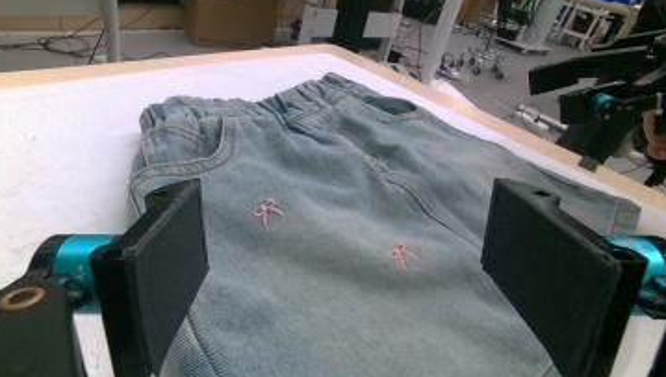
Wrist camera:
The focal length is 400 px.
### Please determine how far apart the skirt @ (334,164) and the surface at (243,305) are.
Roughly 138 millimeters

### Find out if the skirt @ (334,164) is farther than 200 millimeters from the camera
Yes

### How far is the surface at (208,244) from the surface at (128,34)?
Roughly 2600 millimeters

### What's the depth of the surface at (563,273) in this frame?
Roughly 80 millimeters

### Now determine: the surface at (243,305) or the surface at (123,54), which is farther from the camera?
The surface at (123,54)

### Depth to the surface at (208,244), please.
Roughly 214 millimeters

